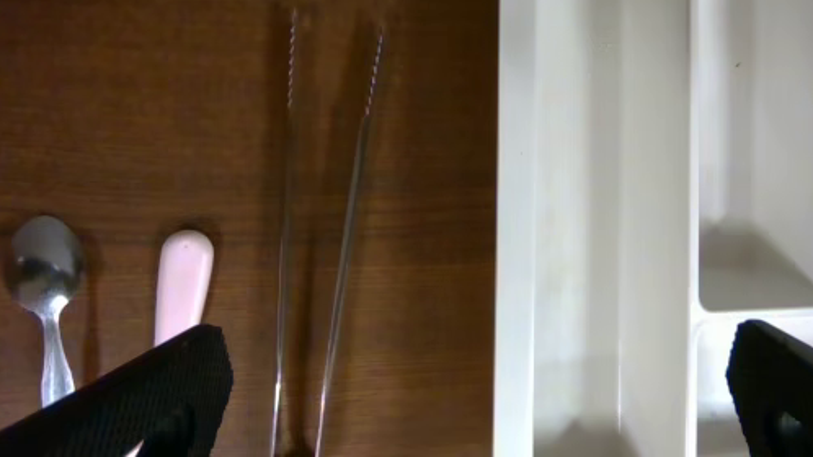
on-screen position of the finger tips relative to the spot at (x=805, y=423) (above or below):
Above
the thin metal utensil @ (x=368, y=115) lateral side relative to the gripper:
Left
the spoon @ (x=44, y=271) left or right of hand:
Left
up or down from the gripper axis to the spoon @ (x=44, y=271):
Down
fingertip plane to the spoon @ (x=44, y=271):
11.4 cm
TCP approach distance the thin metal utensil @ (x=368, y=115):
17.5 cm
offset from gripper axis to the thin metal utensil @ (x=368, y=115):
5.6 cm left / 2.1 cm down
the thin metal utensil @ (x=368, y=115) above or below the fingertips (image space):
Above
